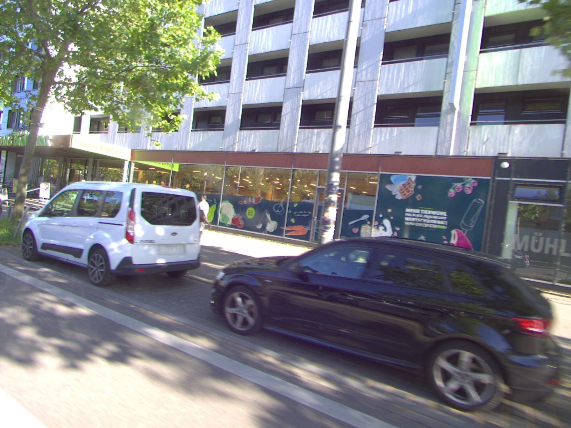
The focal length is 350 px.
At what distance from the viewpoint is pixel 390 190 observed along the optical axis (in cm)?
1321

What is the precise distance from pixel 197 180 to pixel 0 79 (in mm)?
17633

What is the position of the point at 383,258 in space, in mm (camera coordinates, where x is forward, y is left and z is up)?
(3880, -1093, -480)

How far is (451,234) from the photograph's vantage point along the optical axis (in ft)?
39.2

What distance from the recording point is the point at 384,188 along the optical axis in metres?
13.4

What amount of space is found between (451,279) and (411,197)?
9.92 metres

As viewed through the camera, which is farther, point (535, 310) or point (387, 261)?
point (387, 261)

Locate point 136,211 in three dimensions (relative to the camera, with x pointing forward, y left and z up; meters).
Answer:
(5.96, 2.47, 0.04)

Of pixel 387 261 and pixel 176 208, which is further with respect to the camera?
pixel 176 208

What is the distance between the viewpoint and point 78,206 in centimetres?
667

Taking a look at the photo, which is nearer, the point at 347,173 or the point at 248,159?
the point at 347,173

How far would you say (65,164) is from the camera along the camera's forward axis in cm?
2663

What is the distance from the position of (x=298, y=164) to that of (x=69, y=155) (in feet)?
55.0

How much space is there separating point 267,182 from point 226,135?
3.58m

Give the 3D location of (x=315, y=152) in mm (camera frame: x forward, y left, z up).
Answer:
(17538, -1501, 2948)

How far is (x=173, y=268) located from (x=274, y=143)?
44.1ft

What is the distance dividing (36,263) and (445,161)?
12168 millimetres

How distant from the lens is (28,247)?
7.50 metres

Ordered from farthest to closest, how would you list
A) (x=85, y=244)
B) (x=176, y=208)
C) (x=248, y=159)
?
(x=248, y=159) → (x=176, y=208) → (x=85, y=244)

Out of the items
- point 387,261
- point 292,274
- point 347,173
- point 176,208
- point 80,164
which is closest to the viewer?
point 387,261

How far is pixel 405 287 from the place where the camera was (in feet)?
11.5

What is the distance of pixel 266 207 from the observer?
16.3 m

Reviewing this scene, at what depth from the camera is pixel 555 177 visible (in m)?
10.5
